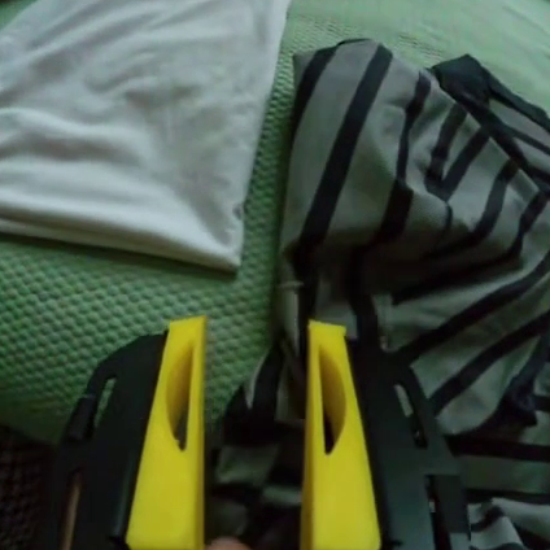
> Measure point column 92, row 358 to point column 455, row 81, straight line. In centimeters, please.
around 41.5 cm
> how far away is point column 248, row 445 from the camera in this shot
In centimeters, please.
around 21.1 cm
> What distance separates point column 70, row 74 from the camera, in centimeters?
around 28.6 cm
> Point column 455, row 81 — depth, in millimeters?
around 331 mm
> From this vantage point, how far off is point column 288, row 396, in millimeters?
around 211 mm
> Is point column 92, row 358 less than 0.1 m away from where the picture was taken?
no
